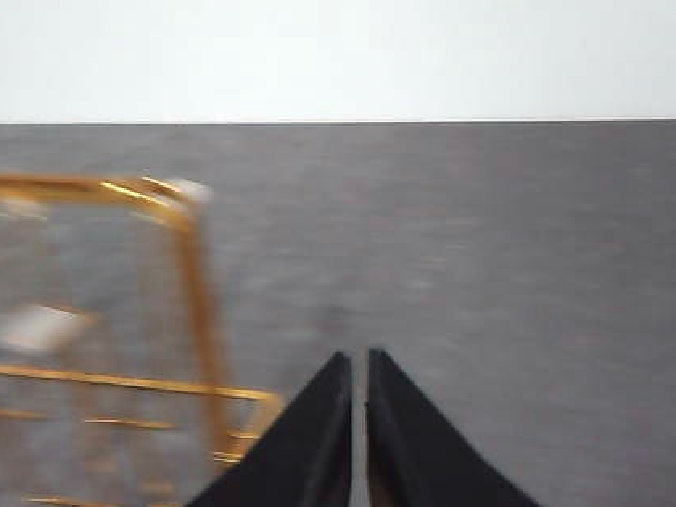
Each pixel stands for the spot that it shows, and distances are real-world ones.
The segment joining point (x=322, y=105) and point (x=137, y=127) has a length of 215 millimeters.
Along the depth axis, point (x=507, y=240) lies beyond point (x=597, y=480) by 180 millimeters.
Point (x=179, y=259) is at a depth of 305 millimeters.
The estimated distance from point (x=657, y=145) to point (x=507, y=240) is 203 millimeters.
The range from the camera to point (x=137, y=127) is 814 millimeters.
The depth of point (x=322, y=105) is 764 millimeters.
